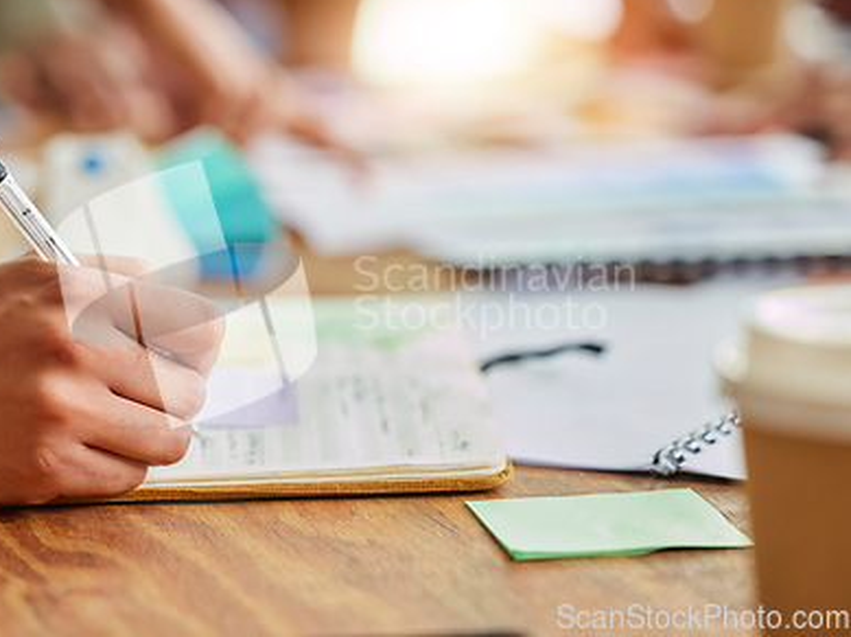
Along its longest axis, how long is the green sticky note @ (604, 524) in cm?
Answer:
8.4 centimeters
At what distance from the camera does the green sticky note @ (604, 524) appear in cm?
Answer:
57.7 centimeters
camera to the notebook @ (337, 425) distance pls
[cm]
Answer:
63.8 centimeters
